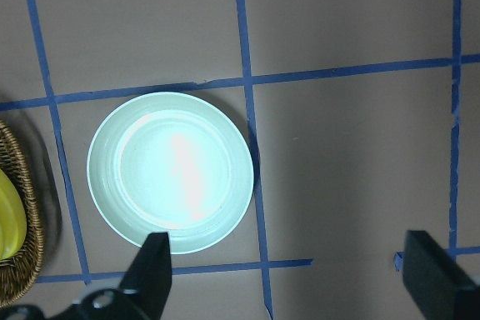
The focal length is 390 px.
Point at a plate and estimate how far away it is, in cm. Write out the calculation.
Pixel: (171, 170)
Edge pixels: (89, 154), (251, 189)
Apparent size = sqrt((251 - 89)**2 + (189 - 154)**2) = 166 px
Real size ~ 19.4 cm
Distance = focal length * real size / apparent size = 390 * 19.4 / 166 = 45.6 cm
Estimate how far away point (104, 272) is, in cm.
51.2
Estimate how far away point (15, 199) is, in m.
0.457
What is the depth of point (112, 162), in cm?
46.5
